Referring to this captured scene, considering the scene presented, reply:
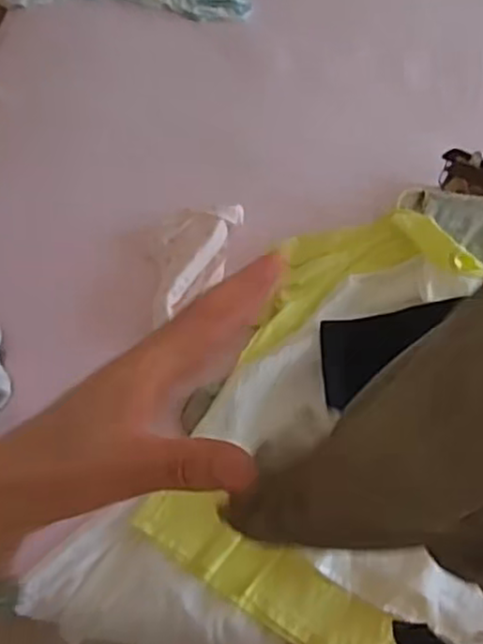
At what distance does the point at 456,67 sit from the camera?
3.841 feet

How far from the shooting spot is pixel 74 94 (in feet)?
4.291

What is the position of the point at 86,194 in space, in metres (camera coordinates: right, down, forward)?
(-0.295, -0.252, 1.335)

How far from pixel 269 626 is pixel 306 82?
3.093 ft

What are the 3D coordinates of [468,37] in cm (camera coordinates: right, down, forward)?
(42.3, -53.1, 117.4)

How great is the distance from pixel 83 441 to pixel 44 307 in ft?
3.525

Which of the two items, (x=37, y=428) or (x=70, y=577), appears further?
(x=70, y=577)

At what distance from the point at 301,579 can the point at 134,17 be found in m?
1.071

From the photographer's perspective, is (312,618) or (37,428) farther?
(312,618)

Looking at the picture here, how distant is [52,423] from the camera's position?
290mm

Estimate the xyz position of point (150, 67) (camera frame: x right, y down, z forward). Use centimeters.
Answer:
(-17.1, -50.0, 131.0)

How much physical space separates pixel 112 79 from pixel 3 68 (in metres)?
0.200

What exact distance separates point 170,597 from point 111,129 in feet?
2.871

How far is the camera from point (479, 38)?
1.169 m

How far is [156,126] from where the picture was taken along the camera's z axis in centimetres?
133.1

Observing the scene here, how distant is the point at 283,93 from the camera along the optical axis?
4.172 feet

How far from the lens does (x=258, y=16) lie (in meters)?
1.262

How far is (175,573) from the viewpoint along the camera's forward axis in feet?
2.894

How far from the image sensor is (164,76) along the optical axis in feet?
4.310

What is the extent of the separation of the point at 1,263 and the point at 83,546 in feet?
1.960
